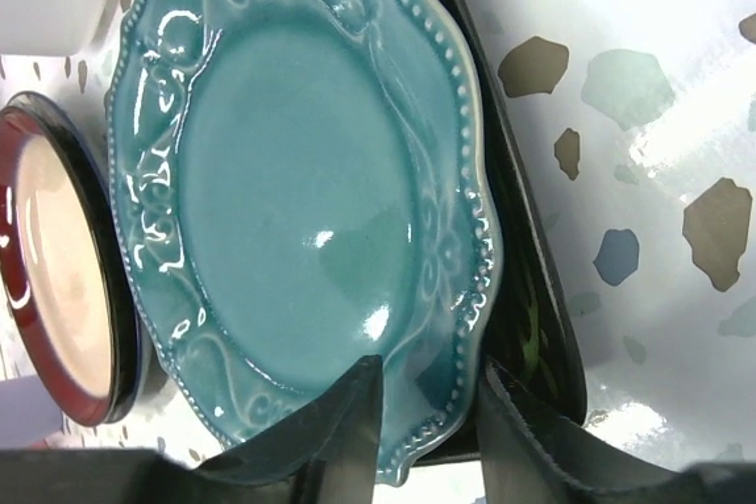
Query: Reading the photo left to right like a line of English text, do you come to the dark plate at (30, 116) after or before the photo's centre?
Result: before
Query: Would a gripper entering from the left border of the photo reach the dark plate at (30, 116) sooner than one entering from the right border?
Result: yes
